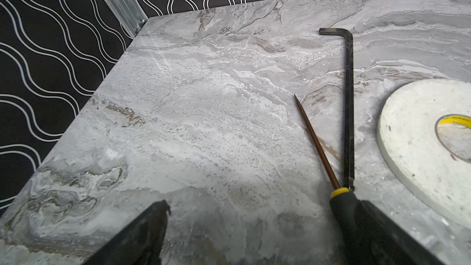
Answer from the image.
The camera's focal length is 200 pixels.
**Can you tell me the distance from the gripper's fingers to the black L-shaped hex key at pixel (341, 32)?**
Roughly 239 millimetres.

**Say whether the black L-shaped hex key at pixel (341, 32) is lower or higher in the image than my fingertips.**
Higher.

